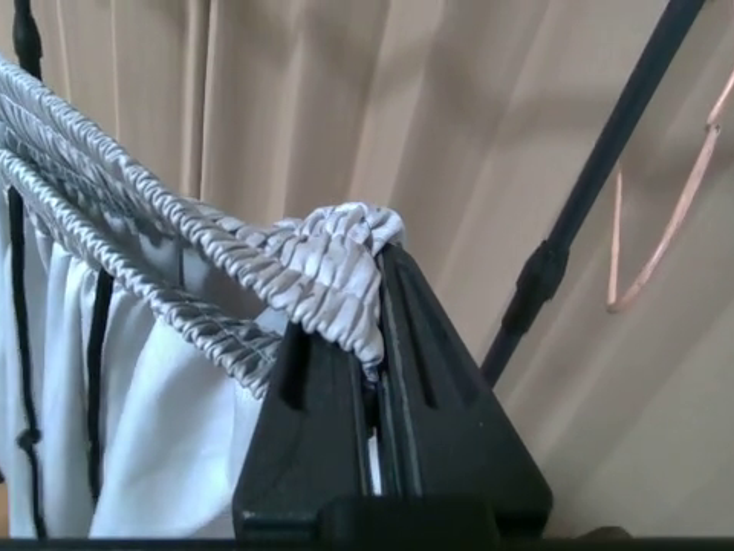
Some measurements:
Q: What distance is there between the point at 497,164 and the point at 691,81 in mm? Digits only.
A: 232
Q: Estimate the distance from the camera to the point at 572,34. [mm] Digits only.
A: 607
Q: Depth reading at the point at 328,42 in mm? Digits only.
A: 705
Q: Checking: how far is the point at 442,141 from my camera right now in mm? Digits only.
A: 729
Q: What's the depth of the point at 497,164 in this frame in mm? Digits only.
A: 712
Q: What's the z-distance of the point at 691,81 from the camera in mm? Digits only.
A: 613
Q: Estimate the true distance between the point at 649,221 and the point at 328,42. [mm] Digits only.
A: 507
